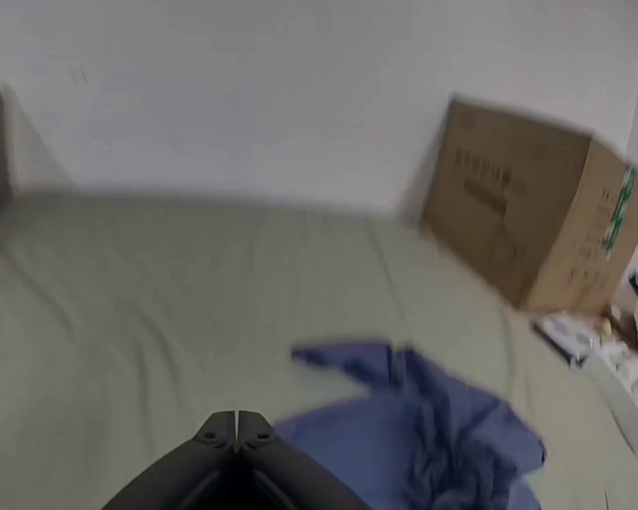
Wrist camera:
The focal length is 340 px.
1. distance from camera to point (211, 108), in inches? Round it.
38
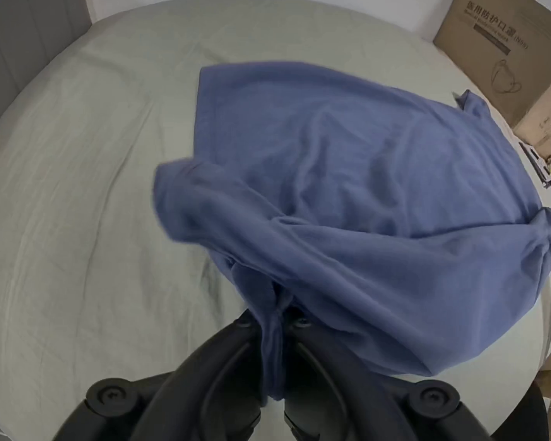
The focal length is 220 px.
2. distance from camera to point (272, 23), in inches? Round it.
14
